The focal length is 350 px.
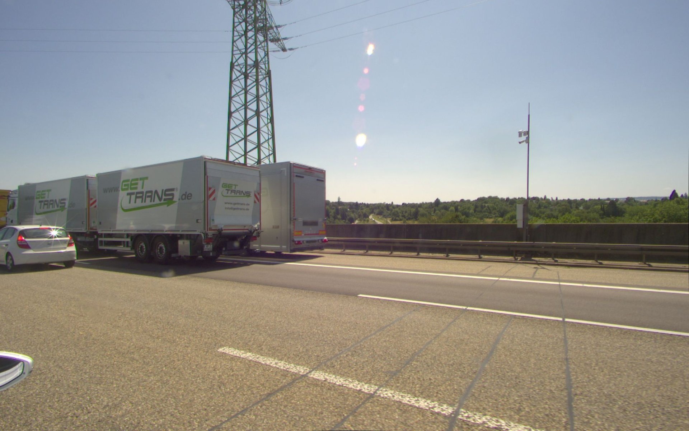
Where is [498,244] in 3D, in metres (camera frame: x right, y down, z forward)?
(6.07, 0.85, 13.95)

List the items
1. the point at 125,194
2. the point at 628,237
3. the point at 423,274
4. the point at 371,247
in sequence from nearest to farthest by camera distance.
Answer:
the point at 423,274 < the point at 628,237 < the point at 125,194 < the point at 371,247

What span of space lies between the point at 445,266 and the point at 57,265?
1415 centimetres

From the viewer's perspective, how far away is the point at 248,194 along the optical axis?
43.0 feet

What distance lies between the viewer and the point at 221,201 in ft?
39.7

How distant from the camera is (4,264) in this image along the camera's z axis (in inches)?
517

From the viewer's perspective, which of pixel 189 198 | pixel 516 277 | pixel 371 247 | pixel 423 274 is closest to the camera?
pixel 516 277

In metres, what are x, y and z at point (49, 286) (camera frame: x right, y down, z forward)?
(-7.19, 1.51, 8.57)

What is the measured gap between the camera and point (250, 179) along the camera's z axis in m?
13.2

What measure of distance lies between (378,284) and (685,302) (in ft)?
19.9

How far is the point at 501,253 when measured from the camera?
15035mm

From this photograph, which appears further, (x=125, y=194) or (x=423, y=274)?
(x=125, y=194)

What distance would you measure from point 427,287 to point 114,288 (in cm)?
751

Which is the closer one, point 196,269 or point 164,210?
point 196,269

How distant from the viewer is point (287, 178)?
16722mm

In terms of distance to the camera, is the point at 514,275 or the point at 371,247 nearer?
the point at 514,275

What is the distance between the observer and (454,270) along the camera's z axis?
11364 millimetres

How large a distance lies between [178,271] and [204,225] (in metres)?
1.64

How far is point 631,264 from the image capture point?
1202 centimetres

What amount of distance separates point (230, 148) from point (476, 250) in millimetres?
47975

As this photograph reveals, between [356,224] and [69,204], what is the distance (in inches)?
556

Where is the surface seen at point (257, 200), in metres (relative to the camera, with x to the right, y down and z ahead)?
(-3.37, -0.79, 13.56)

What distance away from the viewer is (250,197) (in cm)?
1335
